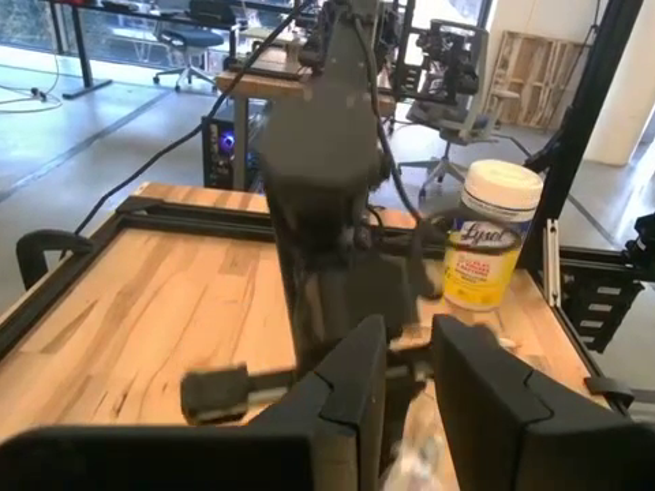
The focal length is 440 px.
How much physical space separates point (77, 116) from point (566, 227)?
401.9 cm

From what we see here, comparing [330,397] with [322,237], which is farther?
[322,237]

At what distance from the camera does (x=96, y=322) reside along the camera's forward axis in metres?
0.587

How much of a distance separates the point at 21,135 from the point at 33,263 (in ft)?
11.134

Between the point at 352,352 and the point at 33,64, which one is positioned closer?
the point at 352,352

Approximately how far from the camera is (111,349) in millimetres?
549

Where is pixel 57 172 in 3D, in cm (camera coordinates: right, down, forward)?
(-171.4, -46.7, 299.3)

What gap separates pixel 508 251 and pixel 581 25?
16.854ft

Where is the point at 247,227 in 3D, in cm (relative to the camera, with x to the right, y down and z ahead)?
(-14.0, -3.3, 80.9)

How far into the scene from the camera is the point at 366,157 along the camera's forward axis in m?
0.223

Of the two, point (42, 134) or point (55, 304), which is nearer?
point (55, 304)

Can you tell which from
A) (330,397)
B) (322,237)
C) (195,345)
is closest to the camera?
(330,397)

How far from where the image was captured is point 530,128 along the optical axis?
16.321ft

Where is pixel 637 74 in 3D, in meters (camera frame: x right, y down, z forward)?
(2.944, -1.630, 3.899)

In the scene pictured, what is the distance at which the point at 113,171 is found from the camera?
120.98 inches

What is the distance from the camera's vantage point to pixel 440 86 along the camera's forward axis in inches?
85.68

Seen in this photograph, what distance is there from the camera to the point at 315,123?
0.228 m

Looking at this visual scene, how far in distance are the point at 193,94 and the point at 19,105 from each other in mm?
1550

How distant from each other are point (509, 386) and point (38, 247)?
750 mm

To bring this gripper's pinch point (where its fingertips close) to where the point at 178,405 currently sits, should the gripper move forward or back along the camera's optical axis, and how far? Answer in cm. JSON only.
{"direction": "forward", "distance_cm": 37.8}

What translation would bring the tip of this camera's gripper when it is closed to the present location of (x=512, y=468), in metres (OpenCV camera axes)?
(0.005, 0.011, -0.049)

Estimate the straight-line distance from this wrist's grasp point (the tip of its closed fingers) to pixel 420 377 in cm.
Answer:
15.2

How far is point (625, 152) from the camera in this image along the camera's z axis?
422.8 centimetres

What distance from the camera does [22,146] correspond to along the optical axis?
327.4cm

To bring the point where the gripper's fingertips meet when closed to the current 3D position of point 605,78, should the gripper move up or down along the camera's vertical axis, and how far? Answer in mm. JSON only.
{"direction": "up", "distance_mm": 269}

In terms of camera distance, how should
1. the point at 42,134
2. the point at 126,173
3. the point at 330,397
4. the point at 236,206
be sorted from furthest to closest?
the point at 42,134 → the point at 126,173 → the point at 236,206 → the point at 330,397

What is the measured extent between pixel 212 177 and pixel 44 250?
2108 mm
